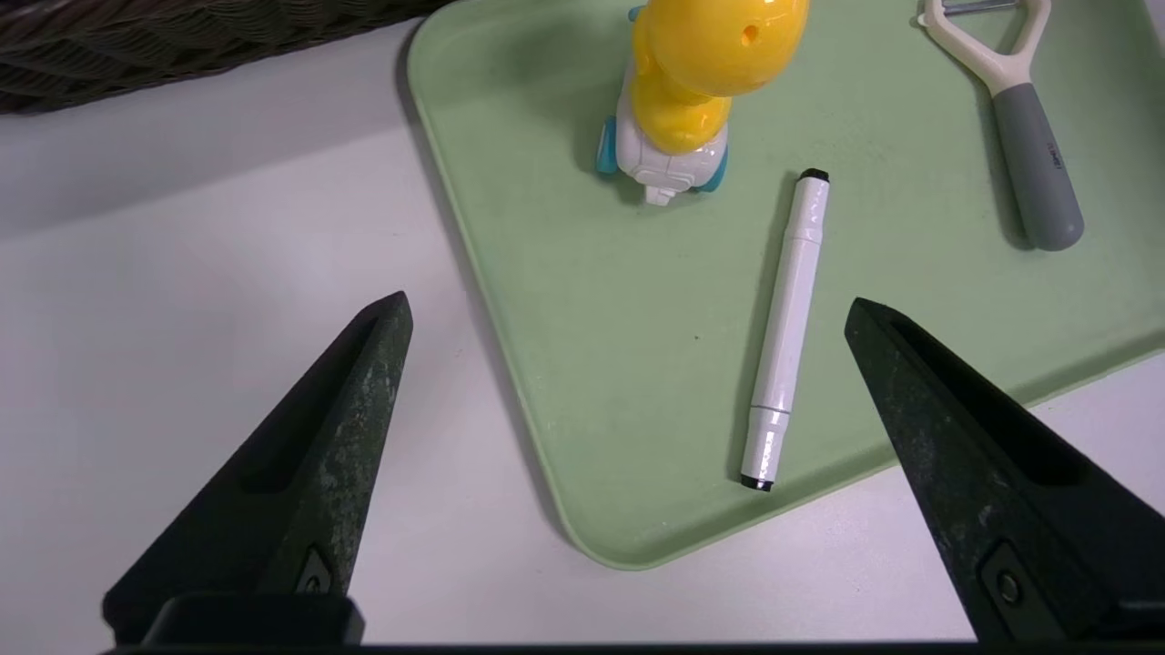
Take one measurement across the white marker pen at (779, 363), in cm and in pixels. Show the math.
True size ≈ 15.2 cm
Edges: (755, 488), (818, 171)
Size in pixels = sqrt((818 - 755)^2 + (488 - 171)^2) = 323 px
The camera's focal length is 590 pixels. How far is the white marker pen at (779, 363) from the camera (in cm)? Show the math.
Distance from the camera = focal length * true size / size in pixels = 590 * 15.2 / 323 = 27.8 cm
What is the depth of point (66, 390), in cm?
24.6
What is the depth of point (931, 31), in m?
0.31
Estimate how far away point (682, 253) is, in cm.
28.1
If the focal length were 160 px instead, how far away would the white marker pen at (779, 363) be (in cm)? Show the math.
Distance from the camera = focal length * true size / size in pixels = 160 * 15.2 / 323 = 7.5 cm
